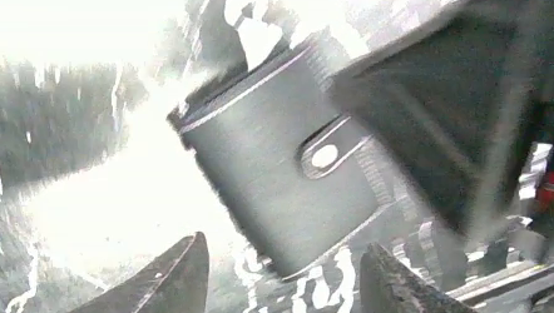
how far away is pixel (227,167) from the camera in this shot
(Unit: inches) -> 10.5 inches
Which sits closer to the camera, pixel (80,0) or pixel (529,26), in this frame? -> Pixel (529,26)
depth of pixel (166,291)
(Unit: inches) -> 4.1 inches
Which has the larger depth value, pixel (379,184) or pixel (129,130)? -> Pixel (379,184)
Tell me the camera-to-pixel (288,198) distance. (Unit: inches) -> 10.9 inches
